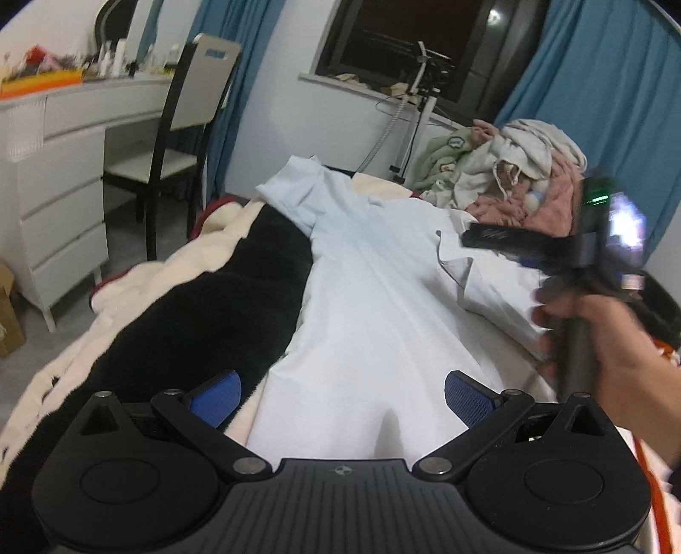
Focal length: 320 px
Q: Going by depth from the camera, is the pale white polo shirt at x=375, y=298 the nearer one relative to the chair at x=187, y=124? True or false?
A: true
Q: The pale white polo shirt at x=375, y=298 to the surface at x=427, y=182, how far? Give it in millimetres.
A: About 1212 mm, straight-line.
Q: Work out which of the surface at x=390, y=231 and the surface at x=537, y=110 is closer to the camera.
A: That would be the surface at x=390, y=231.
